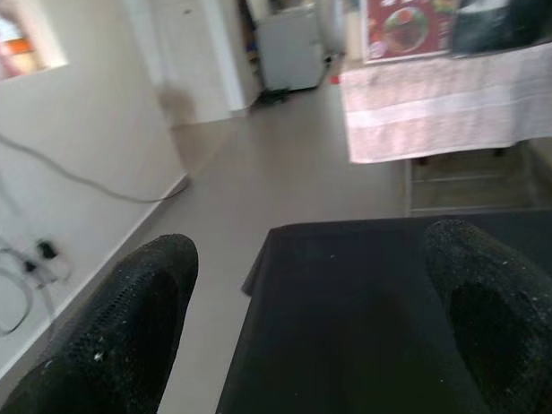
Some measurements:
The spot at pixel x=142, y=391 or the spot at pixel x=473, y=20: which one is nearer the camera?
A: the spot at pixel x=473, y=20
B: the spot at pixel x=142, y=391
B: the spot at pixel x=142, y=391
Along the viewing direction, how far away is the spot at pixel x=484, y=380?
A: 106 millimeters
B: 73 millimeters
B: 73 millimeters
Quick one: depth of the spot at pixel x=452, y=43?
A: 1250 millimeters
B: 2245 millimeters
C: 696 millimeters
C: 696 millimeters
How far is the spot at pixel x=444, y=16 from where the picture was taken?
A: 689 millimeters
B: 1004 millimeters
A: 689 millimeters
What's the camera's distance to the spot at pixel x=130, y=323?
A: 159 millimeters
B: 43 millimeters
C: 103 millimeters
D: 66 millimeters
D: 66 millimeters
Distance from the spot at pixel x=142, y=391 to the spot at pixel x=473, y=20?
A: 541 millimeters
B: 817 millimeters
C: 237 millimeters
D: 358 millimeters
B: 817 millimeters
In this picture, how far from the camera is the spot at pixel x=449, y=88?
A: 451 millimeters
B: 731 millimeters
C: 1918 millimeters
D: 1184 millimeters
B: 731 millimeters
